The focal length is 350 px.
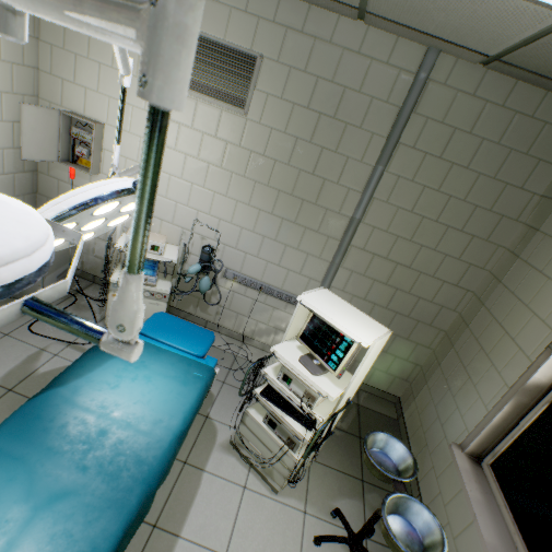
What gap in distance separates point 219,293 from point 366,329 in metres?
1.98

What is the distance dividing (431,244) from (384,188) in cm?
72

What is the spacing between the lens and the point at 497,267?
335 cm

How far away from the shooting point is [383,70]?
10.1 ft

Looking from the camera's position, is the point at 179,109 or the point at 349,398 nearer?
the point at 179,109

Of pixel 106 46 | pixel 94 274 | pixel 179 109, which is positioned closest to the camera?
pixel 179 109

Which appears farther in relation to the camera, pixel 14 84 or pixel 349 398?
pixel 14 84

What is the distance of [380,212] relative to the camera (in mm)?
3463

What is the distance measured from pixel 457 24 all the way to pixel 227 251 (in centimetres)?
260

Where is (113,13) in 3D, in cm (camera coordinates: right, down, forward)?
(-21, -34, 47)

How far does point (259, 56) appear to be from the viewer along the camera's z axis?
317cm

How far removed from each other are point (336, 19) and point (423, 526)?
371 cm

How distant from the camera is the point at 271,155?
3.45 m

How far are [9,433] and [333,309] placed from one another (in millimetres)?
1875

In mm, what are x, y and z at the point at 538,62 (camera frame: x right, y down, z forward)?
(1706, -1377, 2456)

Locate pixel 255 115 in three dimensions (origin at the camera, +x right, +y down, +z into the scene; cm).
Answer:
(-20, -147, 335)

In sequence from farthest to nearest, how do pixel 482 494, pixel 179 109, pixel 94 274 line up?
pixel 94 274 > pixel 482 494 > pixel 179 109

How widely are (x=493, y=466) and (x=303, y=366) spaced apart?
5.29ft

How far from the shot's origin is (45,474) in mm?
1416

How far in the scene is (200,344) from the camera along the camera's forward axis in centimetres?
254

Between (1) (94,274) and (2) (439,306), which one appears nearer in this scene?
(2) (439,306)

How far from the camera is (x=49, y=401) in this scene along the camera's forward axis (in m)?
1.72

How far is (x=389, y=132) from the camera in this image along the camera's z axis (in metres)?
3.20
